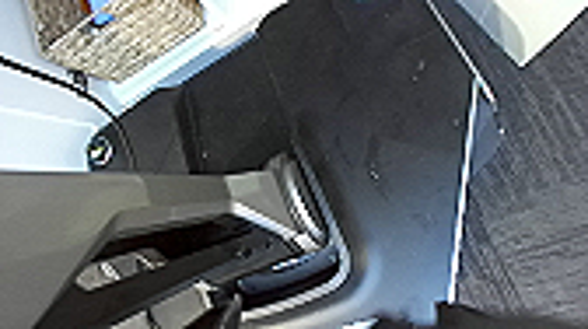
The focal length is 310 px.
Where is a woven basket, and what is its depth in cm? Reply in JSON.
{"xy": [110, 50], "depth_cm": 70.0}
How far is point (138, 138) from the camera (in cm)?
56.2
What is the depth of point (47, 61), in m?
0.71
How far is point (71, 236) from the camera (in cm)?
13.3
